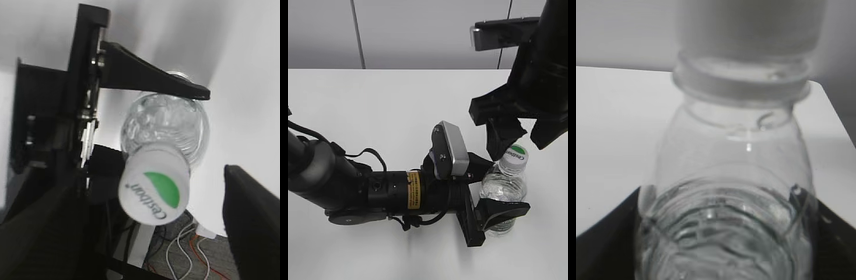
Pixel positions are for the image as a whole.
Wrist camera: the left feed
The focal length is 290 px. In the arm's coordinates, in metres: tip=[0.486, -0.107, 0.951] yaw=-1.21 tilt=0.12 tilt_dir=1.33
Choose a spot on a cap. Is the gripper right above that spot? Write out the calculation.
Cap: pixel (154, 188)
Spot straight below the gripper: (155, 189)
Offset right in the picture ≈ -0.001 m
Offset up in the picture ≈ 0.001 m
Picture right, in the arm's axes = (cos(yaw), sin(yaw)) = (cos(-1.21), sin(-1.21)) = (0.353, -0.936)
Picture up, in the arm's axes = (-sin(yaw), cos(yaw)) = (0.936, 0.353)
Move = offset right × picture right + offset up × picture up = -0.001 × (0.353, -0.936) + 0.001 × (0.936, 0.353) = (0.001, 0.001) m
New position = tip + move = (0.486, -0.107) + (0.001, 0.001) = (0.487, -0.106) m
Length of the move = √(0.001² + 0.001²) = 0.001 m
Lined up (within 0.02 m)? 0.001 < 0.02, so yes
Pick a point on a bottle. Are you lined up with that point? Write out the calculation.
Bottle: pixel (166, 125)
Spot straight below the gripper: (155, 189)
Offset right in the picture ≈ 0.001 m
Offset up in the picture ≈ 0.006 m
Picture right, in the arm's axes = (cos(yaw), sin(yaw)) = (cos(-1.21), sin(-1.21)) = (0.353, -0.936)
Picture up, in the arm's axes = (-sin(yaw), cos(yaw)) = (0.936, 0.353)
Move = offset right × picture right + offset up × picture up = 0.001 × (0.353, -0.936) + 0.006 × (0.936, 0.353) = (0.006, 0.001) m
New position = tip + move = (0.486, -0.107) + (0.006, 0.001) = (0.492, -0.106) m
Length of the move = √(0.006² + 0.001²) = 0.006 m
Lined up (within 0.02 m)? 0.006 < 0.02, so yes
